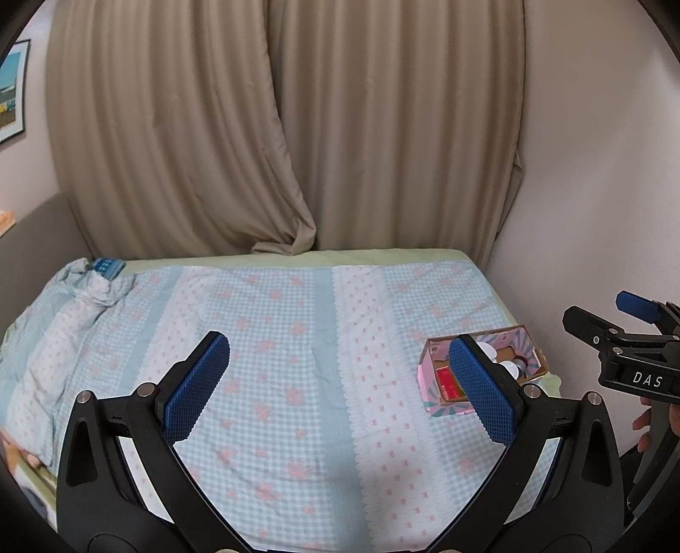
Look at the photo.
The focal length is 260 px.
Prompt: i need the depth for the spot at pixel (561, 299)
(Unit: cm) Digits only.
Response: 66.6

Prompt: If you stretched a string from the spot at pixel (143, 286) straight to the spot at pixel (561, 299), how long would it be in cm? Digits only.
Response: 165.0

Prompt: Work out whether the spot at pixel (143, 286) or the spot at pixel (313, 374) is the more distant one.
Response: spot at pixel (143, 286)

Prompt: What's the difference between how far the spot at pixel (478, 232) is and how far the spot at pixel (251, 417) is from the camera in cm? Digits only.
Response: 55.5

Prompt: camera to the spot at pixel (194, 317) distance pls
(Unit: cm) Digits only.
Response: 79.4

